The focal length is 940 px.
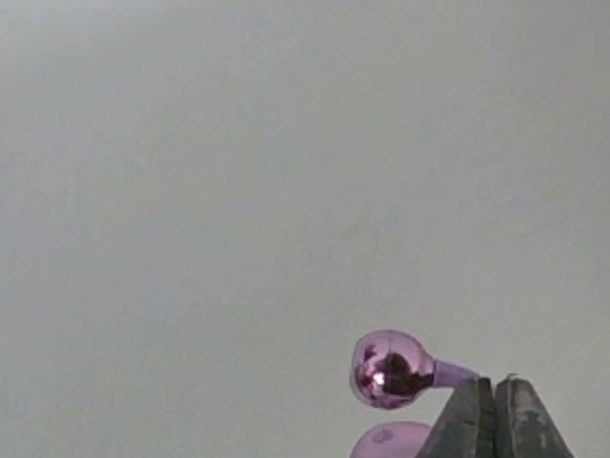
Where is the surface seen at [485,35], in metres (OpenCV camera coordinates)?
(0.096, -0.102, 0.491)

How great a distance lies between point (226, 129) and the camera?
0.432 m

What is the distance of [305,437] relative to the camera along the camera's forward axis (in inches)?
16.02

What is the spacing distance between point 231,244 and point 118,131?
6.5 centimetres

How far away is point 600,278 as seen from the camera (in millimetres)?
476

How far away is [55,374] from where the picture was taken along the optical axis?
0.384m

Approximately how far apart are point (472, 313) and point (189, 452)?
14.7cm

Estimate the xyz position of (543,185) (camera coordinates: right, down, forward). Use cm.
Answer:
(12.5, -2.3, 47.9)

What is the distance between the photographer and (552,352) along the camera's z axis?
0.456 m

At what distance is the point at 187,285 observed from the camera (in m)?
0.409

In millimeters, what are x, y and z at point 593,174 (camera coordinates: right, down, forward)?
(157, -30, 492)

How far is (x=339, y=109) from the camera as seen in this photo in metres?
0.452

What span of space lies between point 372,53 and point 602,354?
7.57 inches

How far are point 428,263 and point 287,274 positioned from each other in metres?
0.070

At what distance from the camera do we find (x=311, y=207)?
435 mm

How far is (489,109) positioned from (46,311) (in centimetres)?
23.4

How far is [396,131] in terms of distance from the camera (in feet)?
1.506

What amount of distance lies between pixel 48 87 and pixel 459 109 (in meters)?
0.190
